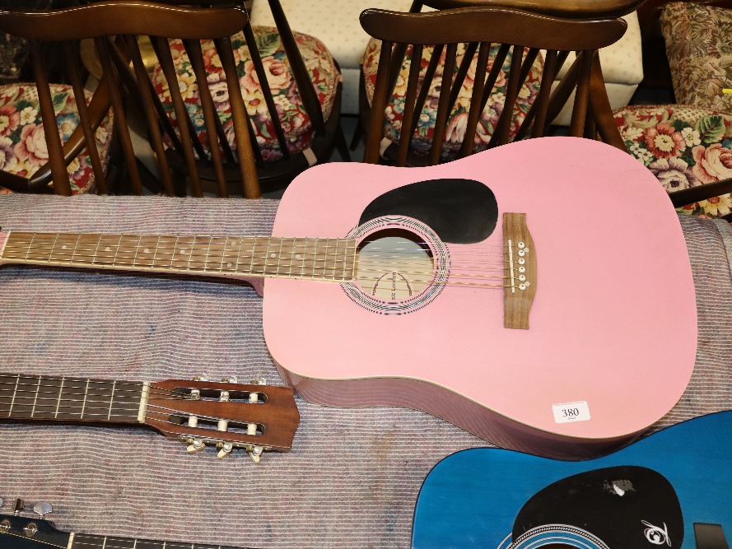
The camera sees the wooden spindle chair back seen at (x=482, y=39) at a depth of 109.0 centimeters.
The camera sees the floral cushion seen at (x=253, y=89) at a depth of 143.5 centimeters.
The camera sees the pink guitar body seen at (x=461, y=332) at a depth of 100.0 centimeters.
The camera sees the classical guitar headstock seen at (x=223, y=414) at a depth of 101.2 centimeters.
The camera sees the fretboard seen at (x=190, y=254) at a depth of 109.4 centimeters.
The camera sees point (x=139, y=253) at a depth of 109.8 centimeters.
